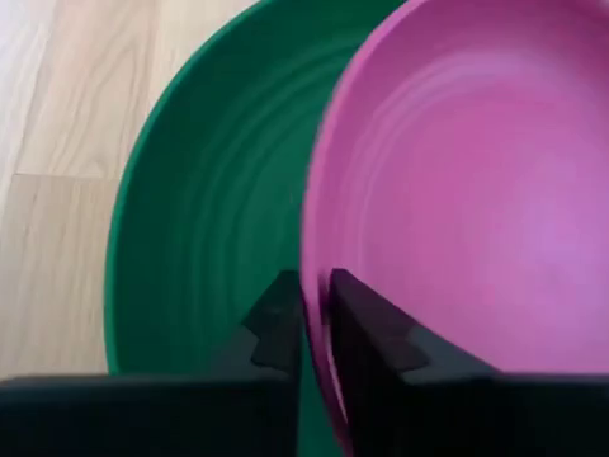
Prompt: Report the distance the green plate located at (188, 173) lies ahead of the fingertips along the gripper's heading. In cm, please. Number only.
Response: 3.8

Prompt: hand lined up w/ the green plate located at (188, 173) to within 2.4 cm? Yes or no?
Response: No

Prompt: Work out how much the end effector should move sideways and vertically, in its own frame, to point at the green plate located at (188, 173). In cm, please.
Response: left by 3.8, up by 2.5

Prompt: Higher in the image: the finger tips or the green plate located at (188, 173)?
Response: The green plate located at (188, 173)

